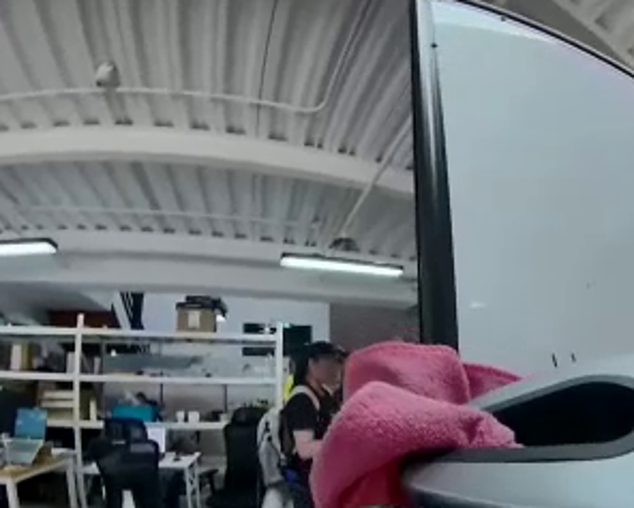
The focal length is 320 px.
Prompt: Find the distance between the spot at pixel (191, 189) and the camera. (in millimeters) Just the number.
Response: 2630

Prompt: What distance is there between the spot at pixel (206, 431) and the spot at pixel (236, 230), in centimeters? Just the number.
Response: 181.7

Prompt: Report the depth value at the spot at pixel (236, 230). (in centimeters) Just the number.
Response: 321.8

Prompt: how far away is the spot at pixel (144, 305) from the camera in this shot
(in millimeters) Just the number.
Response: 3880

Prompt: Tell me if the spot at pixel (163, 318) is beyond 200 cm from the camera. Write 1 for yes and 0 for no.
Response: 1

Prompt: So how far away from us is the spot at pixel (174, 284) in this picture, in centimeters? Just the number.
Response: 322.6

